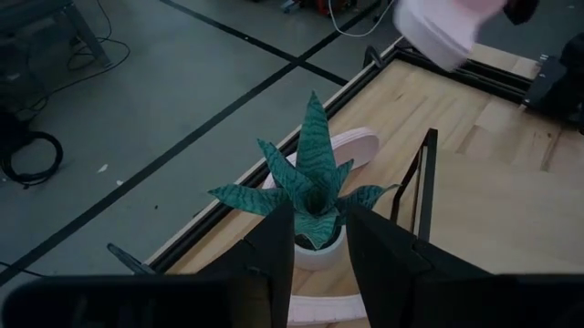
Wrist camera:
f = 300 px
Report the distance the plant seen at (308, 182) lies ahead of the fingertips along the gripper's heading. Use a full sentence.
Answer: Looking down the gripper's axis, the fingertips are behind the plant seen at (308, 182) by 23.8 centimeters.
